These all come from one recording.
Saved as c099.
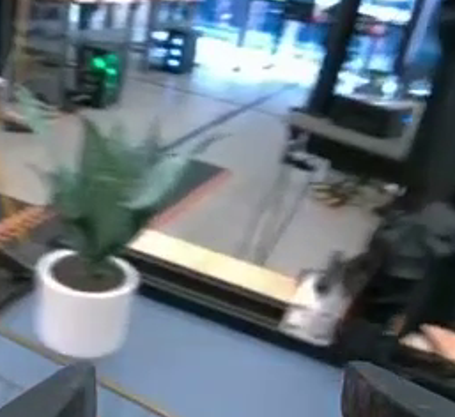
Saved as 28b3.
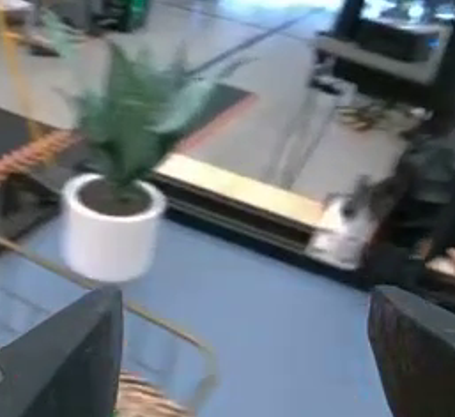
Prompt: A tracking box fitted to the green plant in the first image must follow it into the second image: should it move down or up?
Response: Up.

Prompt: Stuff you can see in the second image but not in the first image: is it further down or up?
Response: Down.

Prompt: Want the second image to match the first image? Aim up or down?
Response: Up.

